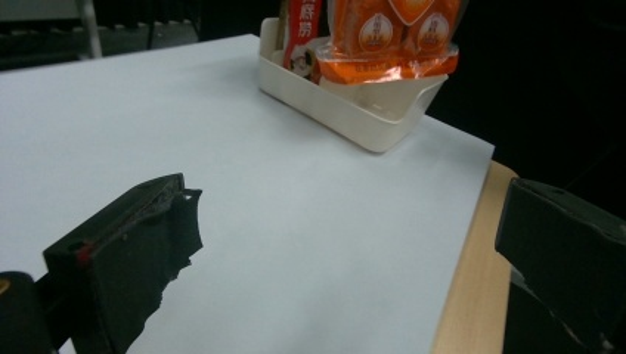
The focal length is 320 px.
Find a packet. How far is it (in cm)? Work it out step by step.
Location: (390, 44)
Opposite edges: (331, 42), (449, 42)
Size in pixels = 449 - 331 = 118 px
Physical size ≈ 13.1 cm
Distance from the camera = focal length × physical size / size in pixels = 320 × 13.1 / 118 = 35.5 cm
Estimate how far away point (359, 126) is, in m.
0.385
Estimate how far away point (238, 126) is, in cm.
37.7
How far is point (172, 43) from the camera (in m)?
2.089
